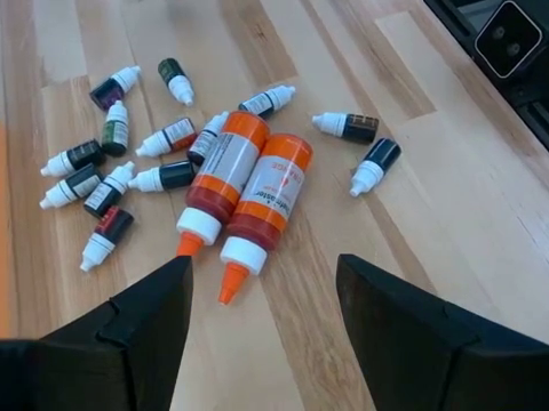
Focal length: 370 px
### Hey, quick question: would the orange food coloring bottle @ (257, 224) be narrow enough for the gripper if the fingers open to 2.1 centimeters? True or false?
false

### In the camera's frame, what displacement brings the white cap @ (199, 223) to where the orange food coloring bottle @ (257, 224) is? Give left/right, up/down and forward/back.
right by 3.7 centimeters; down by 0.0 centimeters; back by 0.7 centimeters

